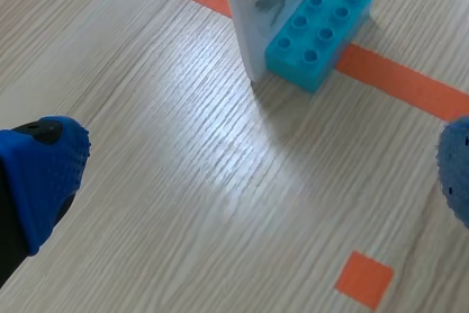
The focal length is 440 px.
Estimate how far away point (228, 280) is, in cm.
21.3
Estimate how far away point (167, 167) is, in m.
0.245
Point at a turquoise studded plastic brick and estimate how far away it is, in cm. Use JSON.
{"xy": [326, 21], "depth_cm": 24.4}
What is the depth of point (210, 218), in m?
0.228
